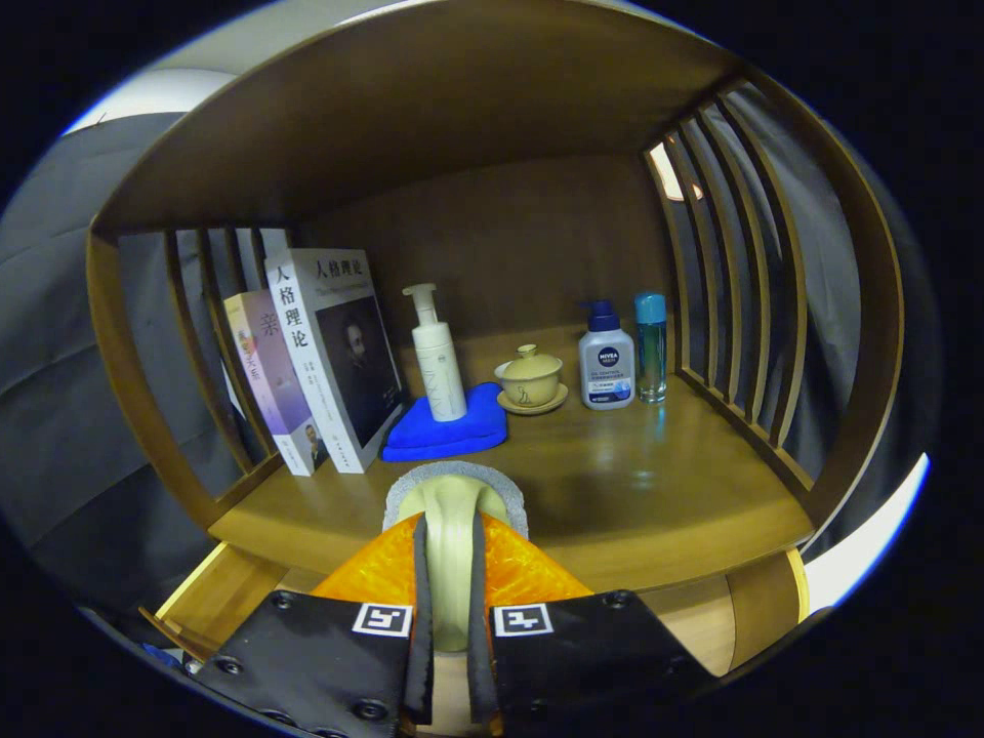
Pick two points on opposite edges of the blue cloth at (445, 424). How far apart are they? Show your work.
Real size ≈ 12.9 cm
Edges: (387, 438), (503, 412)
Size in the image = √((503 − 387)² + (438 − 412)²) = 119 px
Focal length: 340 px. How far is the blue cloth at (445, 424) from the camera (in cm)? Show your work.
Distance = focal length × real size ÷ size in the image = 340 × 12.9 ÷ 119 = 36.9 cm
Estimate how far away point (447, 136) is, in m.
0.255
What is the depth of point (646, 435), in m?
0.290
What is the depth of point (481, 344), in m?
0.459
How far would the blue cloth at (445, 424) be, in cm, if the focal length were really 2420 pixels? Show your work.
Distance = focal length × real size ÷ size in the image = 2420 × 12.9 ÷ 119 = 262.3 cm
